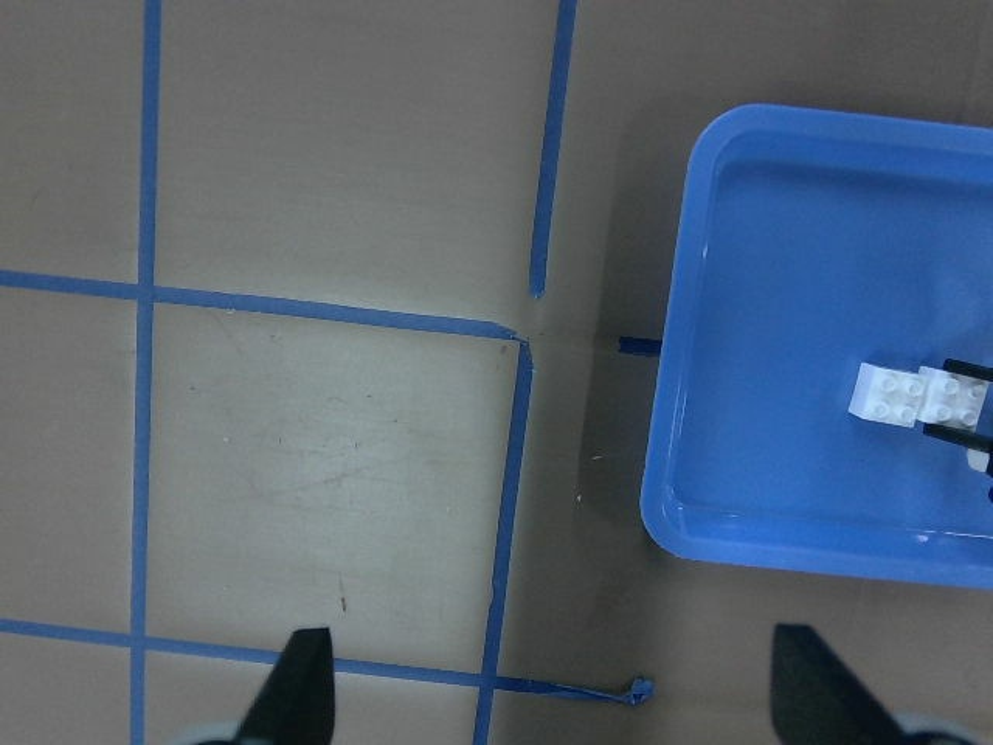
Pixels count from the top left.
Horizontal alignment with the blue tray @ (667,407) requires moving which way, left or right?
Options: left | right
right

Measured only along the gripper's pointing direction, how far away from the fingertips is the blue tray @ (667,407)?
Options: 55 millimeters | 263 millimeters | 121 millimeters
263 millimeters

